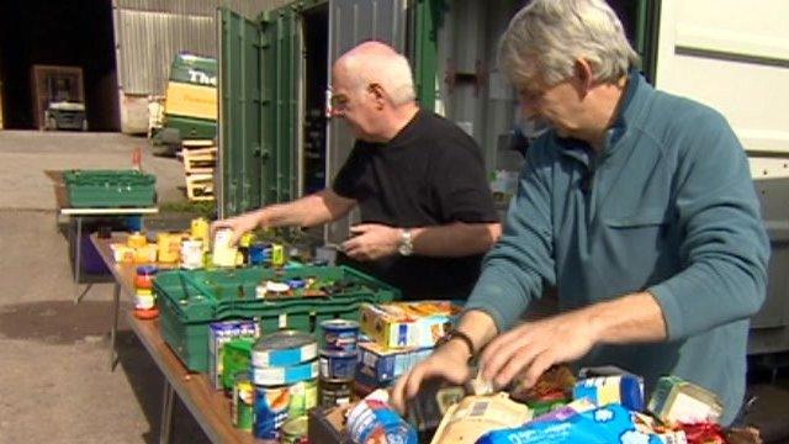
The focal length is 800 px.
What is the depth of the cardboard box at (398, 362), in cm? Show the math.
Edges: (358, 346), (432, 352)
Actual size ≈ 16.4 cm
Apparent size = √((432 − 358)² + (352 − 346)²) = 74 px
Distance from the camera = focal length × actual size ÷ apparent size = 800 × 16.4 ÷ 74 = 177.3 cm
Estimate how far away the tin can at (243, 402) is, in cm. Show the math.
Edges: (244, 371), (243, 430)
Actual size ≈ 14.4 cm
Apparent size = √((244 − 243)² + (430 − 371)²) = 59 px
Distance from the camera = focal length × actual size ÷ apparent size = 800 × 14.4 ÷ 59 = 195.3 cm
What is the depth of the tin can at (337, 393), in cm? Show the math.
Edges: (318, 393), (352, 393)
Actual size ≈ 8.1 cm
Apparent size = 352 − 318 = 34 px
Distance from the camera = focal length × actual size ÷ apparent size = 800 × 8.1 ÷ 34 = 190.6 cm
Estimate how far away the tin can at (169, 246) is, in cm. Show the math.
Edges: (169, 233), (169, 264)
Actual size ≈ 15.1 cm
Apparent size = 264 − 233 = 31 px
Distance from the camera = focal length × actual size ÷ apparent size = 800 × 15.1 ÷ 31 = 389.7 cm
